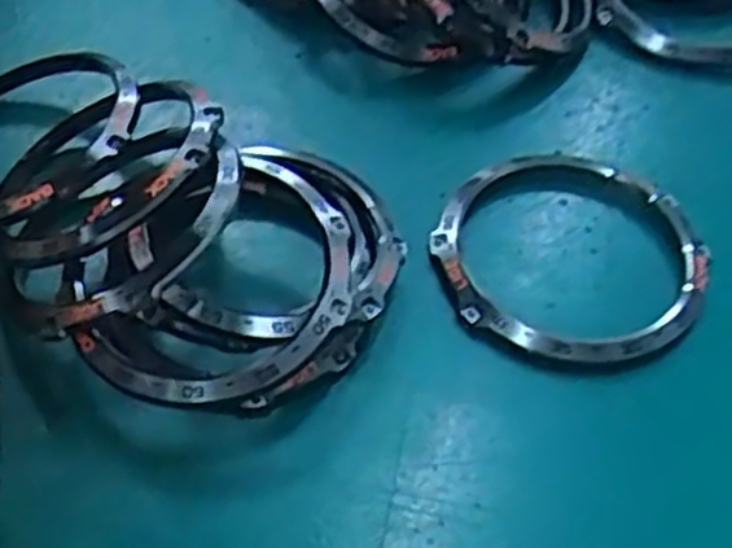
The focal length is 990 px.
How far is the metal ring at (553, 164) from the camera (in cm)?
18.0
